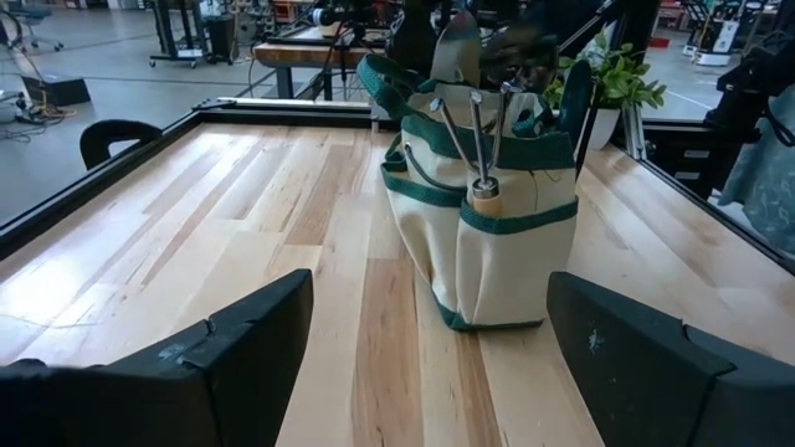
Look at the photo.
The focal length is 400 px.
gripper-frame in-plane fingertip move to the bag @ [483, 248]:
Right by 4.3cm, down by 4.6cm
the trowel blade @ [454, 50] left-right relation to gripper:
Right
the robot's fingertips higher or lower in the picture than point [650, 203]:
Lower
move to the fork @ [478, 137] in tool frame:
Right by 3.4cm, up by 2.5cm, forward by 13.3cm
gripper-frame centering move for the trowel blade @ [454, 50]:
Right by 3.3cm, up by 7.9cm
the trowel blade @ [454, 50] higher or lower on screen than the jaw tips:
Higher
